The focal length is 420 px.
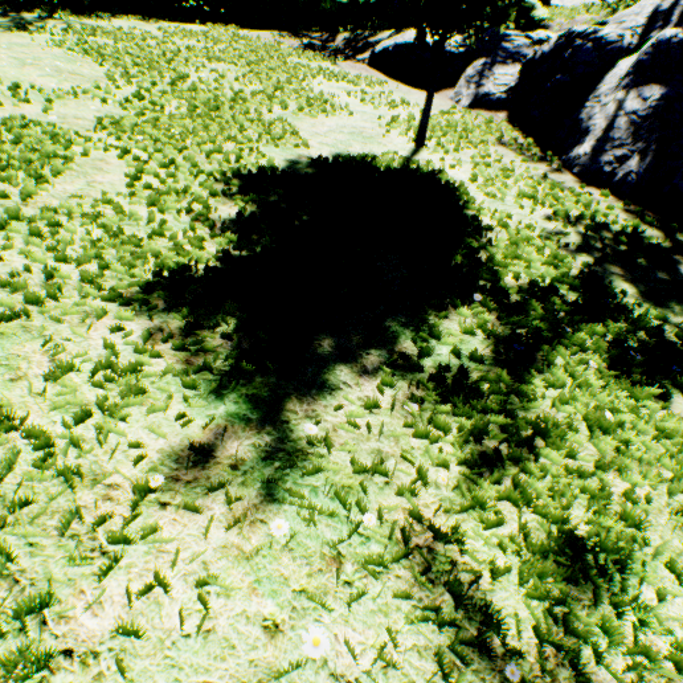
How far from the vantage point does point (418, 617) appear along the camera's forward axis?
155 cm

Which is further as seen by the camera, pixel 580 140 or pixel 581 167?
pixel 580 140

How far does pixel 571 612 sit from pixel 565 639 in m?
0.10

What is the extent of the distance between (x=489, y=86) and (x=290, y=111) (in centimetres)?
480

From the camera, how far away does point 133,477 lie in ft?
5.84

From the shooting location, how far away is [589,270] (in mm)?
3772

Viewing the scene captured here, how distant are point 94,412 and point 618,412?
2816mm

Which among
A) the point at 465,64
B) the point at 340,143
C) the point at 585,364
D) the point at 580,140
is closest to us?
the point at 585,364

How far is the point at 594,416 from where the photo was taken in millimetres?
2376

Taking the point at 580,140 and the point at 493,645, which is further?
the point at 580,140

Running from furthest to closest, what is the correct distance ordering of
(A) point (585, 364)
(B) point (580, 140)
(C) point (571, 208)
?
(B) point (580, 140) → (C) point (571, 208) → (A) point (585, 364)

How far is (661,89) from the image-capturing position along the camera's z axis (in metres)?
5.70

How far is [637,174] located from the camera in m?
5.57

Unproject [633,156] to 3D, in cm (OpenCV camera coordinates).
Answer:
(397, -251, 567)

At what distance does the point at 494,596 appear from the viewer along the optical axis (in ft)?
5.40

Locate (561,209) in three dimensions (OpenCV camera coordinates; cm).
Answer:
(260, -155, 493)

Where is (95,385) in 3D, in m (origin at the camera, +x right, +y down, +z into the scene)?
(-1.19, 0.22, 2.09)

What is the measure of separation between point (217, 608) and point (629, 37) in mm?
9963

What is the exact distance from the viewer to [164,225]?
137 inches

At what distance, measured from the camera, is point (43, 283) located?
260cm

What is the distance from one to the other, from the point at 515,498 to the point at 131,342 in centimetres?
213

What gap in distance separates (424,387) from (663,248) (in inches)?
152
